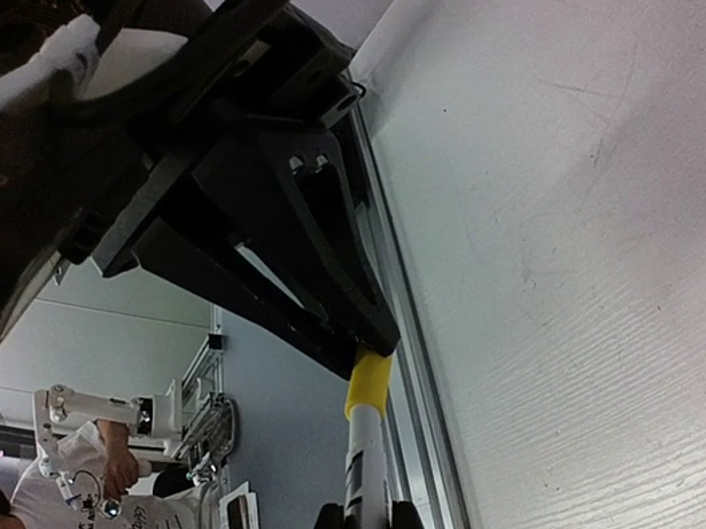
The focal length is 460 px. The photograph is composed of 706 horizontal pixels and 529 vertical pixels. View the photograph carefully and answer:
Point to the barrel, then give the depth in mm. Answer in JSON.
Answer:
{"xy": [365, 486], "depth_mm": 96}

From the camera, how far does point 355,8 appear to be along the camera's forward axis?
570mm

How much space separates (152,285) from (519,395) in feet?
5.438

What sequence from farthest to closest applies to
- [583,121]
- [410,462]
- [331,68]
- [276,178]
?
[410,462], [583,121], [331,68], [276,178]

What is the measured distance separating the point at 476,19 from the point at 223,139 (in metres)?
0.374

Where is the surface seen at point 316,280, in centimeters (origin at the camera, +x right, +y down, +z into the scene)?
(-1.0, 0.4, 12.8)

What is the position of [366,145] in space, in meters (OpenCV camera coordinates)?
(0.015, -0.136, 0.516)

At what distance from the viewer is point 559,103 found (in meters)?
0.291

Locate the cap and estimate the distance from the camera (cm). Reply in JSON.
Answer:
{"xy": [370, 382], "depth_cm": 13.0}

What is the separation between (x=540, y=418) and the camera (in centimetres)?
25.7

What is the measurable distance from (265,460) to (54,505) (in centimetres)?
63.7

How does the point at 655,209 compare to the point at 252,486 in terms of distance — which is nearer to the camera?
the point at 655,209

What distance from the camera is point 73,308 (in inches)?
66.10

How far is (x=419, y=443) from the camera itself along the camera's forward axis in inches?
13.16

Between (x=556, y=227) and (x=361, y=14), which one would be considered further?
(x=361, y=14)

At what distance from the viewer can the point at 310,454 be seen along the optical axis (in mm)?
480

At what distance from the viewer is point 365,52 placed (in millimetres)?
587

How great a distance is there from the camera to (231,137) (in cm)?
11.1

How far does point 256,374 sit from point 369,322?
564mm
